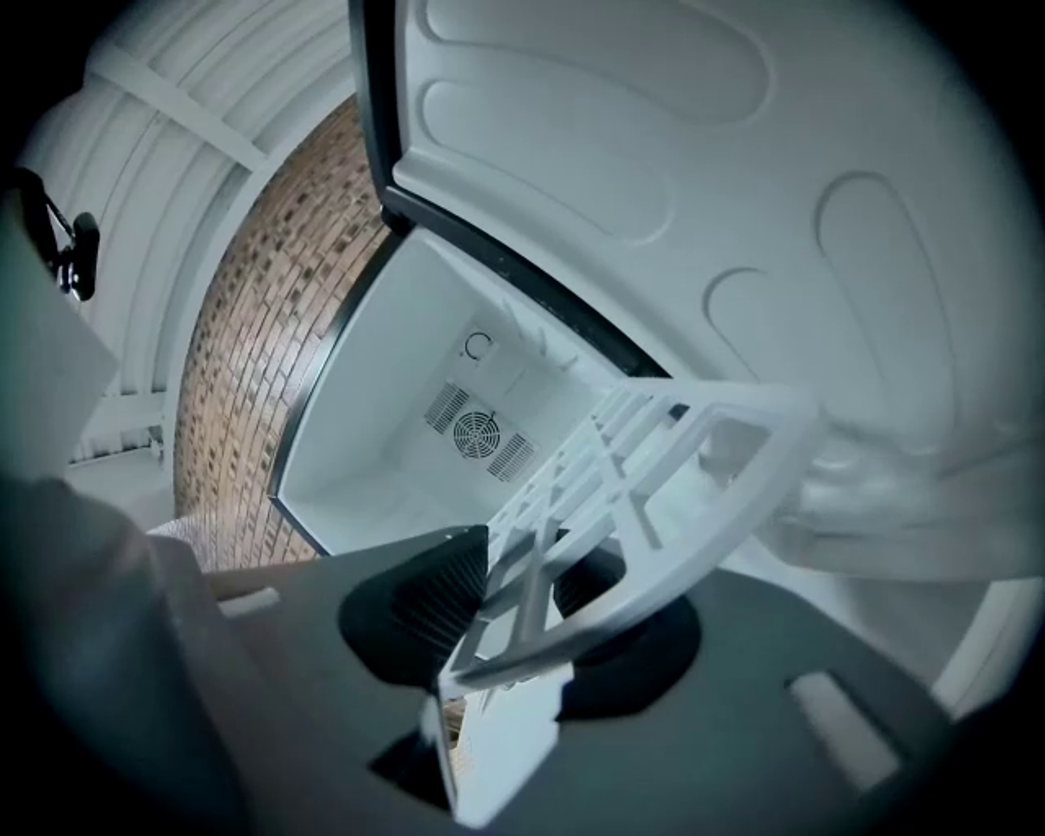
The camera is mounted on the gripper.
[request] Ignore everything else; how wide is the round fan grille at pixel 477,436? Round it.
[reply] About 8 cm.
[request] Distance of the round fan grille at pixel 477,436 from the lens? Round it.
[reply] The depth is 42 cm.
